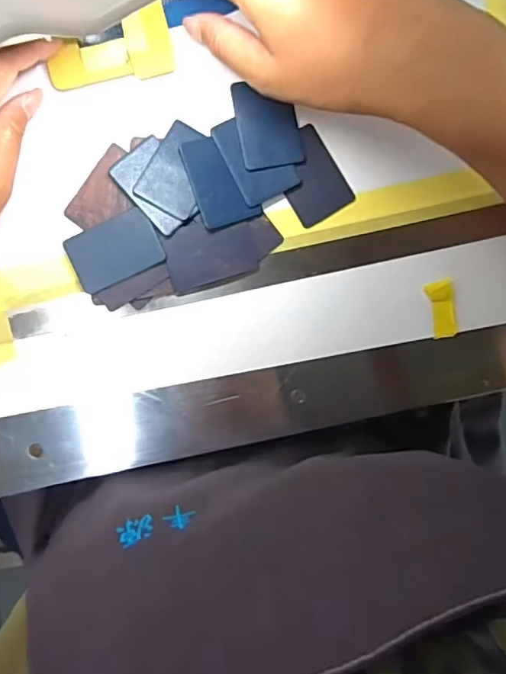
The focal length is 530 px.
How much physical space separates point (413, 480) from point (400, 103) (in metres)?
0.174

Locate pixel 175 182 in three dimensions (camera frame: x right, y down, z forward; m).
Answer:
(-0.047, -0.090, 0.292)

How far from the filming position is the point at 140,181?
289 millimetres

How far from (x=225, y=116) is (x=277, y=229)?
72 mm

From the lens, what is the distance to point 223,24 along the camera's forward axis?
0.841 feet

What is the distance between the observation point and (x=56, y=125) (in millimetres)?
285

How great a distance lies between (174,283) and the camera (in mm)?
300

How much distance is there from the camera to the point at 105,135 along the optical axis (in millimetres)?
289

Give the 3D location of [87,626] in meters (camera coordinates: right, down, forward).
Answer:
(-0.069, 0.115, 0.217)

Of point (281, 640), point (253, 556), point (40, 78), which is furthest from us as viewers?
point (40, 78)

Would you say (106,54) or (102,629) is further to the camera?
(106,54)

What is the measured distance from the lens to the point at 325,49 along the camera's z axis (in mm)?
225

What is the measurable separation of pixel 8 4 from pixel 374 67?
156 millimetres

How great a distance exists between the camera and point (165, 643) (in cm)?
20.7

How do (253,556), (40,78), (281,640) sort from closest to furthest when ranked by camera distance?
(281,640) → (253,556) → (40,78)

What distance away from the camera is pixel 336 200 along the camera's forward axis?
31.3cm

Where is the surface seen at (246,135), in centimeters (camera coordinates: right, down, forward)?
(-0.6, -11.8, 29.7)

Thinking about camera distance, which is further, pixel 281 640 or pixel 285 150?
pixel 285 150

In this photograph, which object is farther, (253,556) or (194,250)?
(194,250)

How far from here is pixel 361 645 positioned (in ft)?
0.667

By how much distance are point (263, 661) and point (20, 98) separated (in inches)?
11.12

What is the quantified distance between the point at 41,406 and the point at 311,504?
16.2cm

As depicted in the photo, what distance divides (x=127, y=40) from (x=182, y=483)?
25.0 cm
